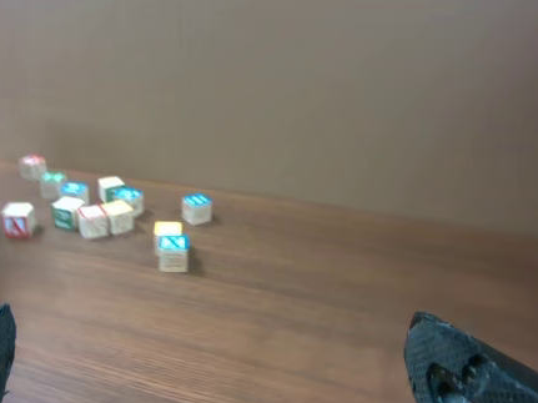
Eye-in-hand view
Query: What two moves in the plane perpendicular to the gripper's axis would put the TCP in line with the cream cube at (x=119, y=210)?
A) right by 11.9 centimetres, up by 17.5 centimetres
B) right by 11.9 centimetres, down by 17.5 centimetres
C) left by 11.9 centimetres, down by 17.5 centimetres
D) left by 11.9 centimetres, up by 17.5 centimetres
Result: C) left by 11.9 centimetres, down by 17.5 centimetres
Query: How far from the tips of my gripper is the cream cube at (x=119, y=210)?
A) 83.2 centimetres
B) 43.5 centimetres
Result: B) 43.5 centimetres
